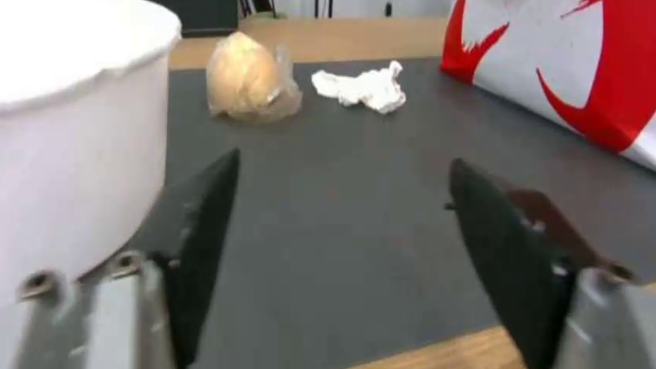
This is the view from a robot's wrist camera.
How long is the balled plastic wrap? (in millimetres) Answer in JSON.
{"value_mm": 95}
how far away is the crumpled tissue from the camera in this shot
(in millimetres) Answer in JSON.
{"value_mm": 419}
